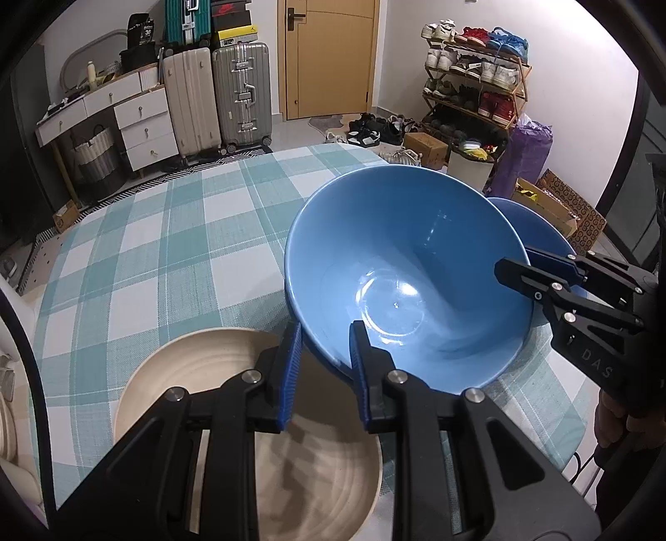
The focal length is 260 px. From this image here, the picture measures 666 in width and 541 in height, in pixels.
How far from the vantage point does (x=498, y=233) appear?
0.189m

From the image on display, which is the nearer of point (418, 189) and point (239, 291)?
point (418, 189)

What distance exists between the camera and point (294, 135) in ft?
7.111

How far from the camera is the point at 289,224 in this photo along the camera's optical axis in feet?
1.387

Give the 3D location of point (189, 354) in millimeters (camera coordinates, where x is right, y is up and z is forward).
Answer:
(-139, -98, 219)

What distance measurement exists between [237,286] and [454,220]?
0.279 meters

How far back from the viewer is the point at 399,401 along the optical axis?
0.213 feet

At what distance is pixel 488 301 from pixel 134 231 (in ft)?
1.895

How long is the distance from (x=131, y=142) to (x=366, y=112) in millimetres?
2759

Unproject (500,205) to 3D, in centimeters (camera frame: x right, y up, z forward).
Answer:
(26.1, 8.0, 31.0)

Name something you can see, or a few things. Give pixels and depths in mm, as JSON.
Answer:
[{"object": "held bowl", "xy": [529, 225], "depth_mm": 300}, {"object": "beige plate", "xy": [208, 375], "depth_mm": 222}, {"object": "teal checked cloth", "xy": [167, 233], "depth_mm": 401}]

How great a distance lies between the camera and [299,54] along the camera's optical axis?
205.4cm

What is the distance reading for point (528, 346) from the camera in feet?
0.860

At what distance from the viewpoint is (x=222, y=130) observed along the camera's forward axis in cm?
168.4

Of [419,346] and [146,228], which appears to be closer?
[419,346]

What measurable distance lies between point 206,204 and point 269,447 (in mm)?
441

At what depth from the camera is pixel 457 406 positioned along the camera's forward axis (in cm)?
6.3
